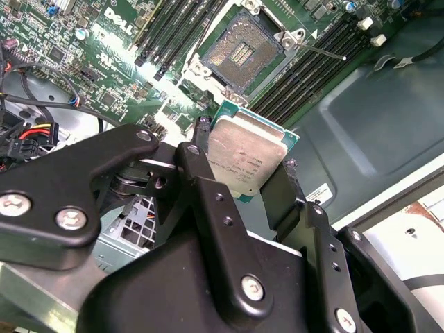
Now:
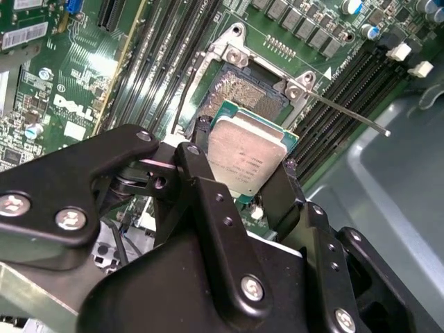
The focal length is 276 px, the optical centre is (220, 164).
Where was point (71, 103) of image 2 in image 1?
[117, 17]
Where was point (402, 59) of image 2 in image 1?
[366, 28]
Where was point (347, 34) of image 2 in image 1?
[332, 5]
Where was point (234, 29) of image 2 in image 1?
out of view
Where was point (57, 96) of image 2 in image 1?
[108, 8]
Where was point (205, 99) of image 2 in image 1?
[222, 35]
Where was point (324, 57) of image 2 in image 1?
[314, 19]
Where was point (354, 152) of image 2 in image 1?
[326, 104]
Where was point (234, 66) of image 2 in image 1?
[249, 13]
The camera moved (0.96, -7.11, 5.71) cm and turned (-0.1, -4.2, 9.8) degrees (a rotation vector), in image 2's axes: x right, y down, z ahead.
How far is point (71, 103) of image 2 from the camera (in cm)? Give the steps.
Same point in image 1: (117, 17)
Lens distortion: small
With the camera's turn undone = (117, 17) rotated by (0.1, 4.2, -9.8) degrees = (117, 38)
Disparity in y = 38 - 103 = -65 px
Pixels from centre = 38 - 164 = -126 px
Depth = (focal length * move down - pixels from centre * move ahead) / disparity = (276 * (-7.11) - (-126) * 5.71) / (-65) = (-1962.36 - (-719.46)) / (-65) = -1242.9 / (-65) = 19.1 cm
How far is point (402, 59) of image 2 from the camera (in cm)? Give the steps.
Same point in image 1: (366, 28)
Lens distortion: small
With the camera's turn undone = (366, 28) rotated by (0.1, 4.2, -9.8) degrees = (366, -4)
Disparity in y = -4 - 59 = -63 px
Pixels from centre = -4 - 164 = -168 px
Depth = (focal length * move down - pixels from centre * move ahead) / disparity = (276 * (-7.11) - (-168) * 5.71) / (-63) = (-1962.36 - (-959.28)) / (-63) = -1003.08 / (-63) = 15.9 cm
